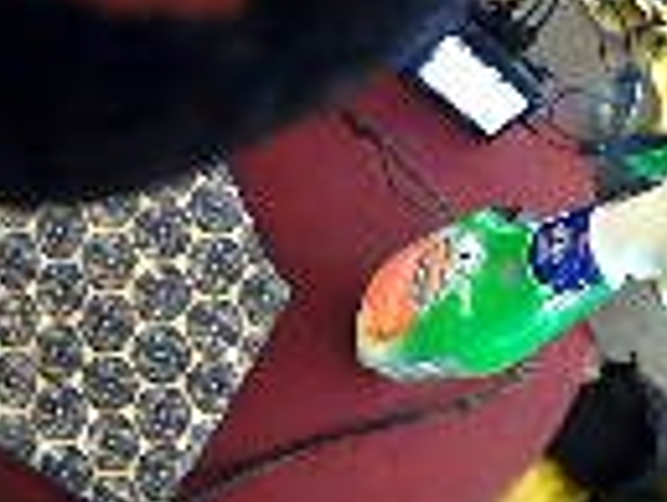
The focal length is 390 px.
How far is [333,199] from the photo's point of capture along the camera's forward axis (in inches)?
14.29

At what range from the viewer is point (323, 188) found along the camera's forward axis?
0.362 metres

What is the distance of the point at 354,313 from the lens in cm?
33.4

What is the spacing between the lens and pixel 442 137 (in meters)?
0.445

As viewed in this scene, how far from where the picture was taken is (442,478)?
1.040ft
